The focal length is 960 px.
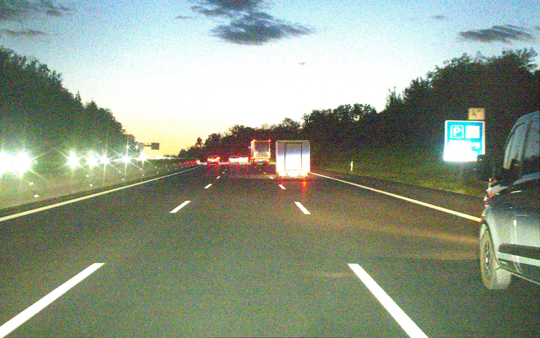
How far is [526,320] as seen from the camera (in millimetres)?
8879

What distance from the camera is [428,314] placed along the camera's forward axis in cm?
934

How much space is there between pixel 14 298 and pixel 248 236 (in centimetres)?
815

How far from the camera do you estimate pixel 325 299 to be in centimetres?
1023

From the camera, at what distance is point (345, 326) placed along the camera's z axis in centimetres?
866

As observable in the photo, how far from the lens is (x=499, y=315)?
925 cm

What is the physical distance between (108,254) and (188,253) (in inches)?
47.5

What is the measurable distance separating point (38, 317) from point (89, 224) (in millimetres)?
11473

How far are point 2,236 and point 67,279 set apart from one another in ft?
20.7

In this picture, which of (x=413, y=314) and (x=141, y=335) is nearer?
(x=141, y=335)

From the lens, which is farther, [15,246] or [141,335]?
[15,246]

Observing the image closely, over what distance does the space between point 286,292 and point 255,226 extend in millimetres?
9320

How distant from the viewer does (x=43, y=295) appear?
10.3m

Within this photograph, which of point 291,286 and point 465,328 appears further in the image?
point 291,286

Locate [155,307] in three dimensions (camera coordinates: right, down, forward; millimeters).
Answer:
(-1120, 1399, 9563)

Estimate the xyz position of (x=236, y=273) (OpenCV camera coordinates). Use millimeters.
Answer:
(-403, 1366, 12259)

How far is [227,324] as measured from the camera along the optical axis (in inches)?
344

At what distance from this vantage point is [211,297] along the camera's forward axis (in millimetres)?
10173

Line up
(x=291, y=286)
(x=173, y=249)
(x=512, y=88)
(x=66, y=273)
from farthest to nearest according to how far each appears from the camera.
(x=512, y=88)
(x=173, y=249)
(x=66, y=273)
(x=291, y=286)

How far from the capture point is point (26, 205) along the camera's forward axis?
1085 inches

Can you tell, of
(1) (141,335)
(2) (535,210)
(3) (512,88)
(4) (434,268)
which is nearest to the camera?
(1) (141,335)

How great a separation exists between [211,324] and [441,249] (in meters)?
7.72

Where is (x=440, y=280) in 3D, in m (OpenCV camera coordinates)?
(2.10, 1.39, 11.76)
